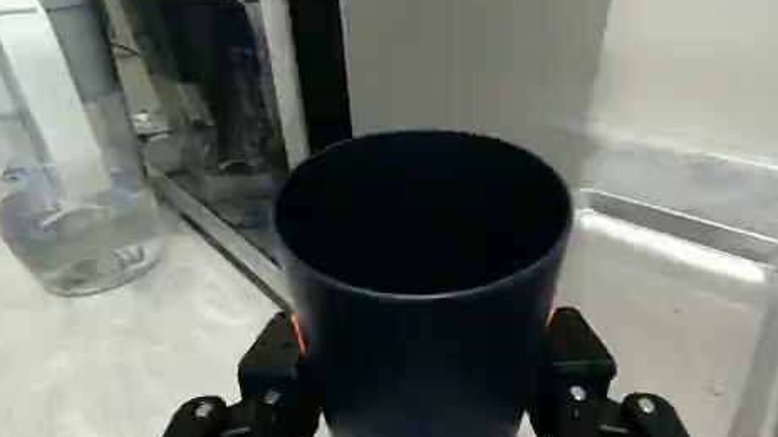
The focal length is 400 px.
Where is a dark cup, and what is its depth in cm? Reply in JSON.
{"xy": [423, 238], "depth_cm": 16.3}
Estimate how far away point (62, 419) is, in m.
0.26
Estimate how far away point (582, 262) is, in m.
0.42
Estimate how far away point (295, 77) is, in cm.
19.3
